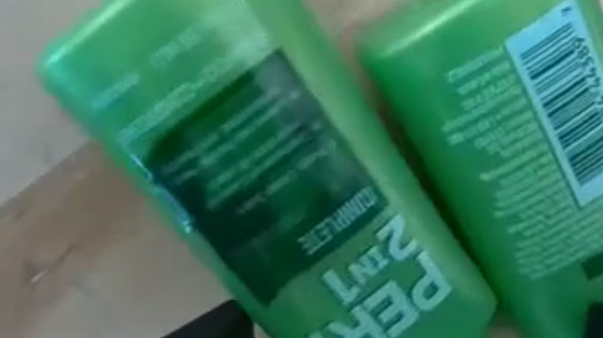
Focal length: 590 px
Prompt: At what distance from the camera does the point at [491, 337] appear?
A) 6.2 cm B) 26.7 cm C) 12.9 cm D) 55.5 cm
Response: C

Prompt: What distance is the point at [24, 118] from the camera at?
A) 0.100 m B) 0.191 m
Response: A

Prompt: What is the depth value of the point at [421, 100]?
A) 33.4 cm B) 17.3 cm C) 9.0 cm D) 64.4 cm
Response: C

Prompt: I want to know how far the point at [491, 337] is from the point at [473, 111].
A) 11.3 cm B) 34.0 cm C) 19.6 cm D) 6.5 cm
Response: D

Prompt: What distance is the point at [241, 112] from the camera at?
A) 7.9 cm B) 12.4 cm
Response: A

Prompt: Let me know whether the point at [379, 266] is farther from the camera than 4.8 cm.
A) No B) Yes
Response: B

